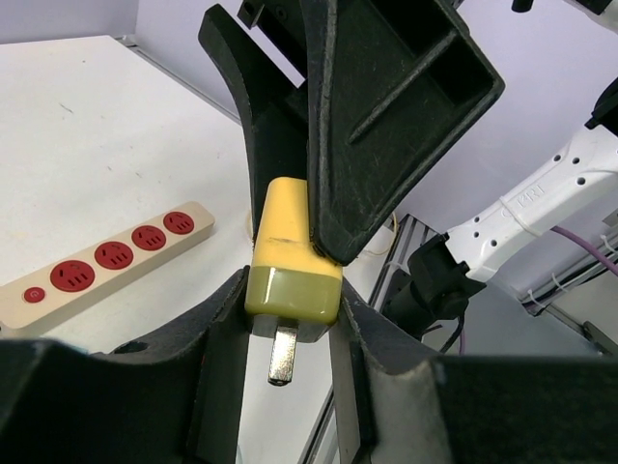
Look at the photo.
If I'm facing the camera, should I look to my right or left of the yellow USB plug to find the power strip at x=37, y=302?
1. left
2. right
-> 2. right
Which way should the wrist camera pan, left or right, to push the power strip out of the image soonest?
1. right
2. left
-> 1. right
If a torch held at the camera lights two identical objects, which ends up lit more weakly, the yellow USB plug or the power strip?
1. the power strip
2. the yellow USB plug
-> 1. the power strip
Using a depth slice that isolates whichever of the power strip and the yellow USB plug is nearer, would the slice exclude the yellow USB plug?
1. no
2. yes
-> 1. no
